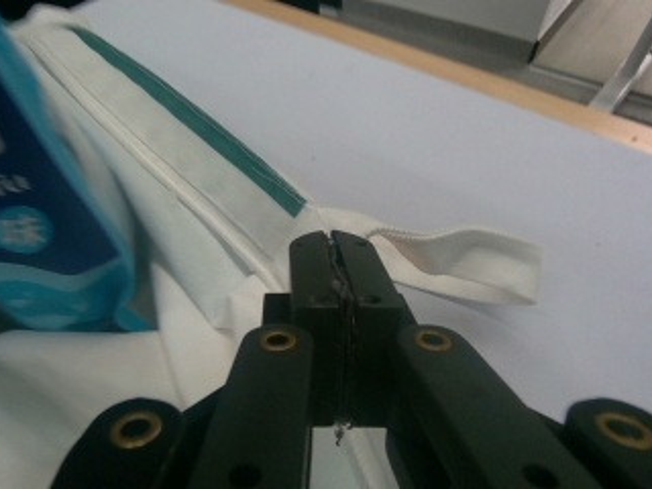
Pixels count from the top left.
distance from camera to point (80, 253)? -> About 13.4 centimetres from the camera.
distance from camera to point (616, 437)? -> About 5.8 centimetres from the camera.
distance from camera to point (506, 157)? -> About 29.2 centimetres from the camera.
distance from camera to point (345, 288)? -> About 8.8 centimetres from the camera.
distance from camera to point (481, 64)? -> About 154.5 centimetres from the camera.
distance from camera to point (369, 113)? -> About 32.3 centimetres from the camera.
